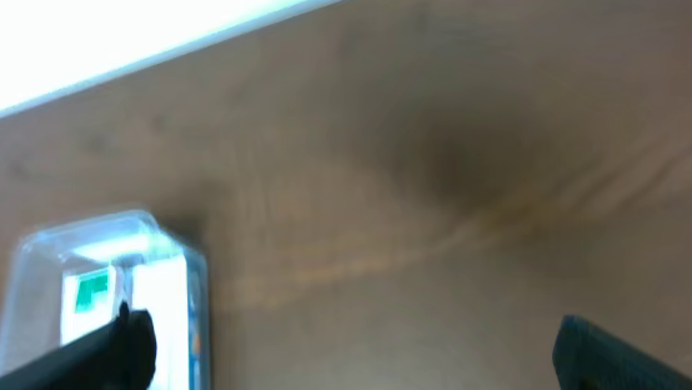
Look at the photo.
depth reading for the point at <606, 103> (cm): 37.4
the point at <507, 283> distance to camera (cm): 33.7
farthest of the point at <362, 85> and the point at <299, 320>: point at <362, 85>
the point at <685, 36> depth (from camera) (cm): 37.9
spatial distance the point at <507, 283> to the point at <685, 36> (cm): 29.7
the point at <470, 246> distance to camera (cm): 35.5
